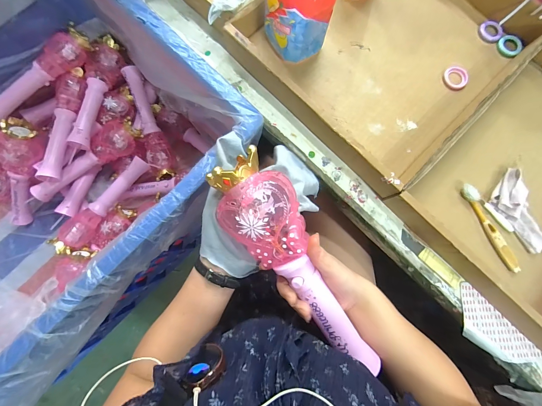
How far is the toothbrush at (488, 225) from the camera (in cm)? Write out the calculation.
Edges: (464, 184), (517, 272)
True span across the line of sight ≈ 15.1 cm
Span in the image = √((517 - 464)² + (272 - 184)²) = 103 px
Focal length ≈ 260 px
Depth = focal length × true span / span in the image = 260 × 15.1 / 103 = 38.1 cm
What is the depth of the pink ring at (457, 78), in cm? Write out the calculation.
Edges: (442, 78), (468, 78)
True span across the line of sight ≈ 4.3 cm
Span in the image = 468 - 442 = 26 px
Depth = focal length × true span / span in the image = 260 × 4.3 / 26 = 43.0 cm
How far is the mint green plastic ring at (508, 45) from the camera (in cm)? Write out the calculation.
Edges: (496, 46), (523, 46)
True span across the line of sight ≈ 4.6 cm
Span in the image = 523 - 496 = 27 px
Depth = focal length × true span / span in the image = 260 × 4.6 / 27 = 44.3 cm
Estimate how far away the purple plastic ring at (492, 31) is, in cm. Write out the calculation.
Edges: (477, 32), (503, 32)
True span across the line of sight ≈ 4.3 cm
Span in the image = 503 - 477 = 26 px
Depth = focal length × true span / span in the image = 260 × 4.3 / 26 = 43.0 cm
